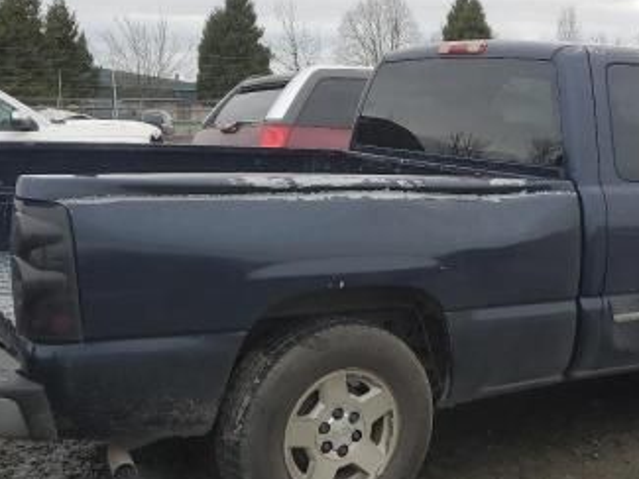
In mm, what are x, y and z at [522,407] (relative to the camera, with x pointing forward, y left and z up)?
(4946, -1069, -888)

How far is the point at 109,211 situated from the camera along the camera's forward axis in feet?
9.76

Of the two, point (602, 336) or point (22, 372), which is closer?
point (22, 372)

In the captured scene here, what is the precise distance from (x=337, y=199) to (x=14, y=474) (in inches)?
78.6

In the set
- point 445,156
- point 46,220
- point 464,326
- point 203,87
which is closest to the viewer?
point 46,220

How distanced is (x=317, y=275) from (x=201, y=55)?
40.0 m

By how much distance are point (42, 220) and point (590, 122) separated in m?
2.26

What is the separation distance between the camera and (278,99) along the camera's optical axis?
28.8ft

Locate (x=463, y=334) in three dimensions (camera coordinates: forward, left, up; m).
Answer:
(3.60, -0.55, -0.36)

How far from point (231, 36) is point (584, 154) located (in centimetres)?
3886

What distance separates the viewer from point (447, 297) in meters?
3.53

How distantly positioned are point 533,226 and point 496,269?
0.25m

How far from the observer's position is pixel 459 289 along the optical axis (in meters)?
3.55

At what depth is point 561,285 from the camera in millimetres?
3787

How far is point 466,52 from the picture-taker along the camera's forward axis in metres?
4.54

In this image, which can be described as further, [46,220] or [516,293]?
[516,293]

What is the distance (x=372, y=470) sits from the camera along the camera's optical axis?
3.50 meters

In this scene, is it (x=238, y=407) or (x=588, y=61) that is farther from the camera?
(x=588, y=61)

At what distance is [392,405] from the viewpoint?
3.49m

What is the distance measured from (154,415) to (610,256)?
1.97 m

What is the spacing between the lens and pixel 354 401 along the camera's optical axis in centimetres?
343

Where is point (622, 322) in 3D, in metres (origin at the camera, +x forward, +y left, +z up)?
(3.97, -1.29, -0.35)

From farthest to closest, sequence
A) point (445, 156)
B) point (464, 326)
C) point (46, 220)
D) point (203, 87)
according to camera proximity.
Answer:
1. point (203, 87)
2. point (445, 156)
3. point (464, 326)
4. point (46, 220)
